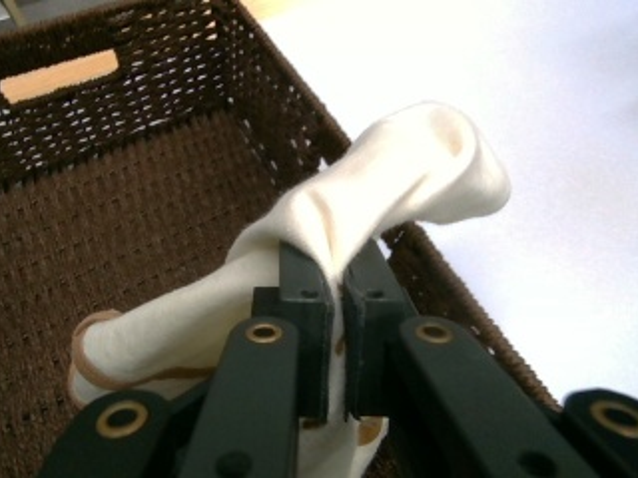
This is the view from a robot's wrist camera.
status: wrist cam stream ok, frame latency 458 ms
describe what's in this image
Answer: A dark gripper is pinching a cream cloth with tan edging over a brown woven basket that sits beside a plain white surface.
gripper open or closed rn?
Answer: It's closed, with fabric pinched between the jaws.
Is the spot at pixel <240, 126> or the spot at pixel <18, 52> the nearer one?
Answer: spot at pixel <18, 52>
If you measured from the camera, would the woven brown basket at <54, 230> or the spot at pixel <194, 357> be closer?
Answer: spot at pixel <194, 357>
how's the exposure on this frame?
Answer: It's bright, with the white area on the right close to washed out.
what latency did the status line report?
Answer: 458 ms
What is the distance between the camera and the spot at pixel <561, 249> in cm?
Answer: 37.4
